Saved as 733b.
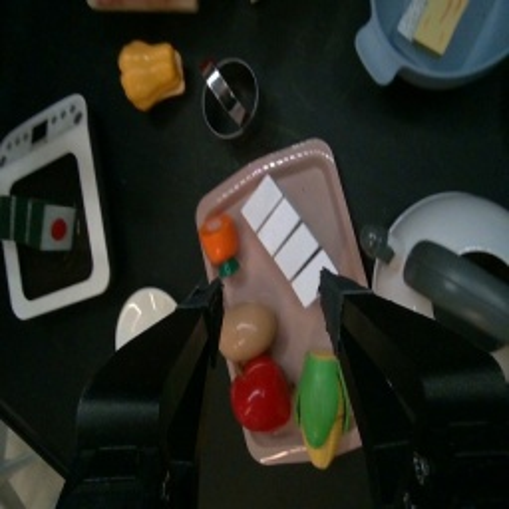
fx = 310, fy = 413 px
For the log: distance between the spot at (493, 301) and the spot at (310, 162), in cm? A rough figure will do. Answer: 18 centimeters
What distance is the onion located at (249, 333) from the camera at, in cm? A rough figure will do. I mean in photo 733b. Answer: 30 centimeters
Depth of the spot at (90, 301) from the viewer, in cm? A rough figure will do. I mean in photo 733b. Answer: 42 centimeters
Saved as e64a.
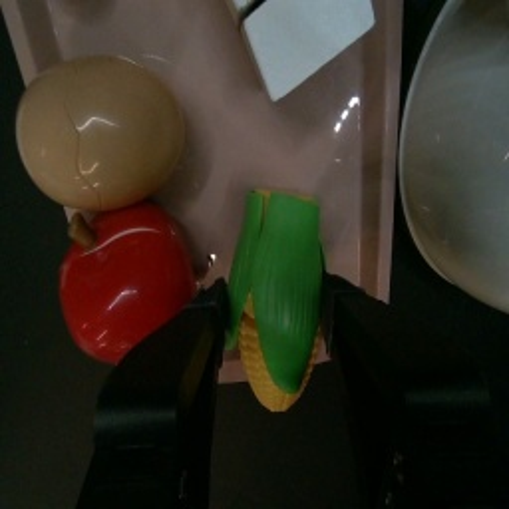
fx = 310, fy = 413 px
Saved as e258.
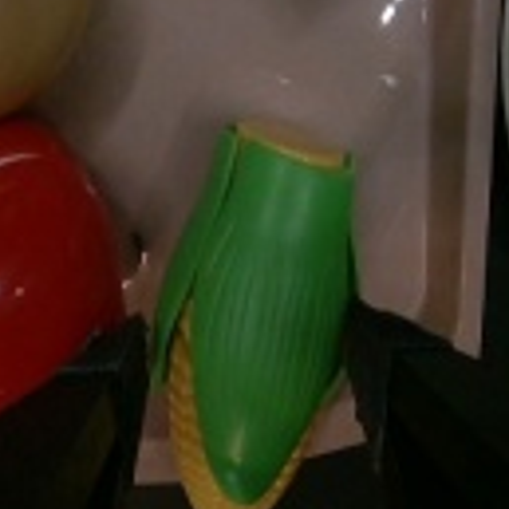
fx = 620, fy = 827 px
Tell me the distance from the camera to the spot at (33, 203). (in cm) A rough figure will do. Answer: 12 centimeters
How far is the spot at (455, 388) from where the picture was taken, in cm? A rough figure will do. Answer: 10 centimeters
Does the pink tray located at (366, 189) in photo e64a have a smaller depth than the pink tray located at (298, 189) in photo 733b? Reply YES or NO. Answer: YES
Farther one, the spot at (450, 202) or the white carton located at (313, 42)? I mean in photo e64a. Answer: the spot at (450, 202)
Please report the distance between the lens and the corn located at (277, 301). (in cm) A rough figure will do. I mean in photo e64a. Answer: 12 centimeters
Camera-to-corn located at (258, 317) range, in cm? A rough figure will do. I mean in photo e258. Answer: 13 centimeters
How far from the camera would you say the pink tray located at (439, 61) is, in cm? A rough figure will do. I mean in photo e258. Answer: 16 centimeters
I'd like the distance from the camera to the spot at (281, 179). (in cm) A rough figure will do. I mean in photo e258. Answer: 13 centimeters
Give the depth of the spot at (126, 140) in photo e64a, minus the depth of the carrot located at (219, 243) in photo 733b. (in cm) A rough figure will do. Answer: -21 centimeters
